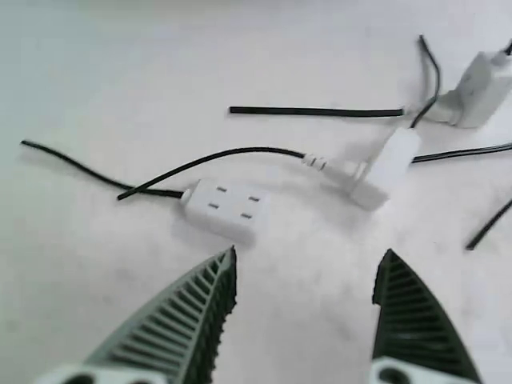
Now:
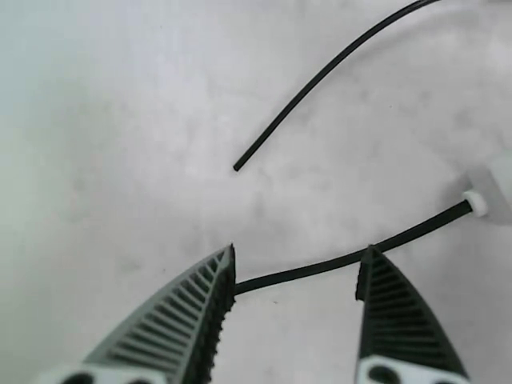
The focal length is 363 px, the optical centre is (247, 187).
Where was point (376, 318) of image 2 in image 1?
on the gripper
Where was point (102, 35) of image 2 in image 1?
[77, 202]
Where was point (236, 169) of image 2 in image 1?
hidden
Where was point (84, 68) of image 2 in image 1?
[55, 225]
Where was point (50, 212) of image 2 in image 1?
out of view
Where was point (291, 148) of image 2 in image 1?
hidden
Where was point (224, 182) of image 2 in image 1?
hidden
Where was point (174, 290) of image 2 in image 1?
on the gripper
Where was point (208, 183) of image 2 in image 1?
hidden
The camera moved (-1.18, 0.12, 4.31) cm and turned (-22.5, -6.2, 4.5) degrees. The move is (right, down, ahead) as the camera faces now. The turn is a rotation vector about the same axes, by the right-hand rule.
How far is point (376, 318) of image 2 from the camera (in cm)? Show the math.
In image 1: it moves with the camera, so can't triangulate
Depth by eye ~ 9.4 cm
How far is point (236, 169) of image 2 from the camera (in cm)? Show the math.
In image 1: hidden, so can't triangulate
Depth by eye ~ 15.8 cm
